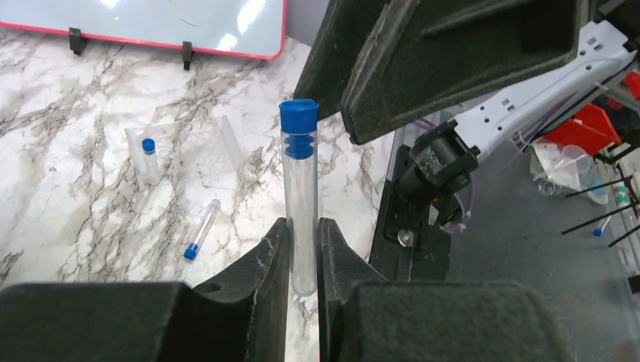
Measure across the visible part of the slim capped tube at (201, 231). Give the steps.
Actual size ≈ 8.6 cm
Opposite edges: (188, 259), (217, 199)
Size in the image = √((217 − 188)² + (259 − 199)²) = 67 px
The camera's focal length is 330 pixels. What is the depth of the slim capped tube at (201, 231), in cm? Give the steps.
Distance = focal length × actual size / size in the image = 330 × 8.6 / 67 = 42.4 cm
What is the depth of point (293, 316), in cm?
39.3
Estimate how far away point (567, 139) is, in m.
0.73
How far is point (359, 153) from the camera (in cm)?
56.5
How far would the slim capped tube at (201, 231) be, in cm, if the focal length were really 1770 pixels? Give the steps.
Distance = focal length × actual size / size in the image = 1770 × 8.6 / 67 = 227.2 cm
